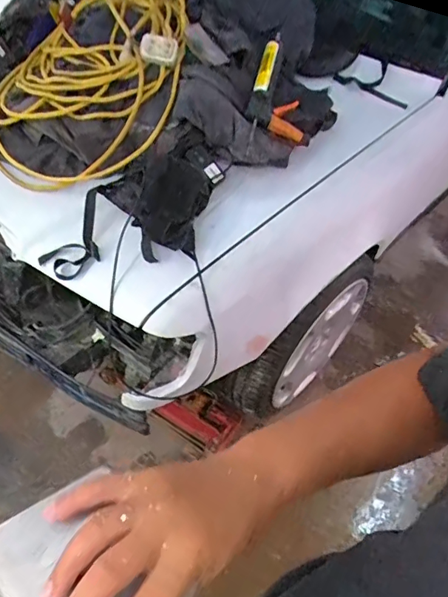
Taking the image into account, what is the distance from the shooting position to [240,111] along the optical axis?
1113mm

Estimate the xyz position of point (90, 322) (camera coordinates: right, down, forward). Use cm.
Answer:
(-36.1, 6.6, 124.8)

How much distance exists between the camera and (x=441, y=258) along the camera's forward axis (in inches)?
84.10

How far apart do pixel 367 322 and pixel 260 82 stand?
1.20m

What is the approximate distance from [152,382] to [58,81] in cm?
76.6

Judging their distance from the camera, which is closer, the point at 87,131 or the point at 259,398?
the point at 87,131

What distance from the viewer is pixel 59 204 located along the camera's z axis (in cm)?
103.2

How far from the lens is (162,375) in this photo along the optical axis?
3.559 feet

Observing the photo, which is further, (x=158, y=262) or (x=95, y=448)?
(x=95, y=448)

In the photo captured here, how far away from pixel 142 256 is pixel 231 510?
0.74m

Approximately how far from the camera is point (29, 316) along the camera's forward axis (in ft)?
4.00

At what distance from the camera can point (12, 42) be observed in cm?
135.0

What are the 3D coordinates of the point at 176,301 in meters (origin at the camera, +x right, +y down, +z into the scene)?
(-0.100, 0.007, 0.986)

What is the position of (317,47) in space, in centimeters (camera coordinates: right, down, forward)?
(28.3, -76.5, 145.0)

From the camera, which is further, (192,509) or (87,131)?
(87,131)

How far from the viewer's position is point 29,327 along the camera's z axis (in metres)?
1.22

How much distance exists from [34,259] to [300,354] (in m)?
0.77

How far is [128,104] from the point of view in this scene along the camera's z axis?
1.05m

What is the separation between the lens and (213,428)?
4.829 ft

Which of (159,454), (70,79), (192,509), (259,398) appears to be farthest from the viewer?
(159,454)

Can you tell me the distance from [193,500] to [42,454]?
134.7cm

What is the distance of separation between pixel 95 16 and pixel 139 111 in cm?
35.5

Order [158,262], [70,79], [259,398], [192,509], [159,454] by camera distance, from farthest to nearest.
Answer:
[159,454] > [259,398] > [70,79] > [158,262] > [192,509]
